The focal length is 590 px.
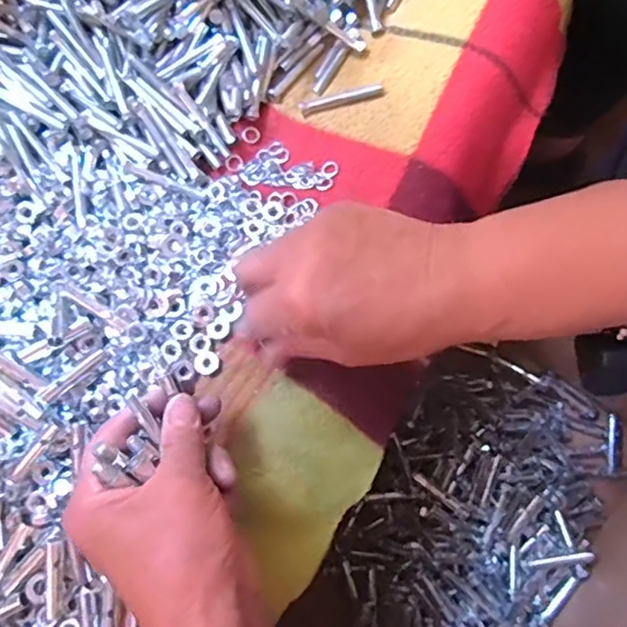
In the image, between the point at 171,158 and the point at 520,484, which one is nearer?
the point at 171,158

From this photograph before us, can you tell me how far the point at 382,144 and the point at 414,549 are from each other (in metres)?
0.345

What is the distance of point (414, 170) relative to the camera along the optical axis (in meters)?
0.385

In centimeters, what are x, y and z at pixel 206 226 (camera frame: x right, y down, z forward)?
(-7.1, -5.8, 38.8)

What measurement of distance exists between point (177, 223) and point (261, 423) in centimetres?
14.3

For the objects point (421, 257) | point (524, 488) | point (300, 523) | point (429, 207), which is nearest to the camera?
point (421, 257)

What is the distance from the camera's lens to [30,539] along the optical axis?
35.0 centimetres

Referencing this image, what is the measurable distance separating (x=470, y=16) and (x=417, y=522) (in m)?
0.409

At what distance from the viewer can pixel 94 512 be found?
275 mm

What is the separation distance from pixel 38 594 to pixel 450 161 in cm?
36.7

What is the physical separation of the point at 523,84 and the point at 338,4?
0.147 meters

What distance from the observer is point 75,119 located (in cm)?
38.9

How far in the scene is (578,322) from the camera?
0.271 meters

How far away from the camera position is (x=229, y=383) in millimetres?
365

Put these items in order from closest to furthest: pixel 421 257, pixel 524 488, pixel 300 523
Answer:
pixel 421 257 < pixel 300 523 < pixel 524 488

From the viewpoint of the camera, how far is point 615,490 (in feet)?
1.814

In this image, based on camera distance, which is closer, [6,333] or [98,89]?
[6,333]

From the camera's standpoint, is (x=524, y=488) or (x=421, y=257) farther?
(x=524, y=488)

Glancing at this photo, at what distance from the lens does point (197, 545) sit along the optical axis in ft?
0.842

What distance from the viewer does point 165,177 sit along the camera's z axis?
0.393 m

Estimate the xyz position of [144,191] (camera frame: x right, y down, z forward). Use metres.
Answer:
(-0.113, -0.082, 0.393)

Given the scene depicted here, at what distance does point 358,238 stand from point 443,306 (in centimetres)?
5.1

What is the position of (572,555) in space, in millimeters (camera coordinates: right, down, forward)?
(212, 198, 483)
